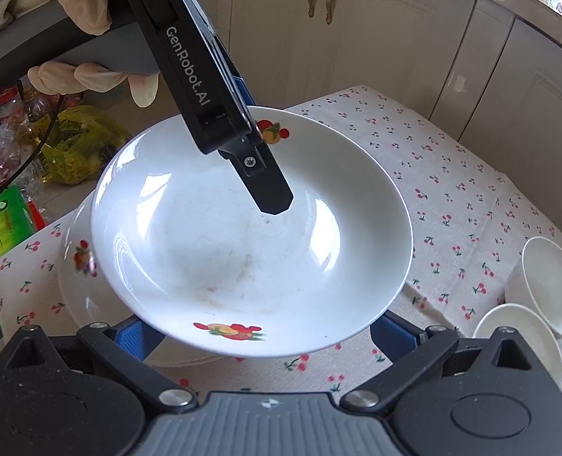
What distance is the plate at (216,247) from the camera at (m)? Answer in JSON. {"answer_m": 0.156}
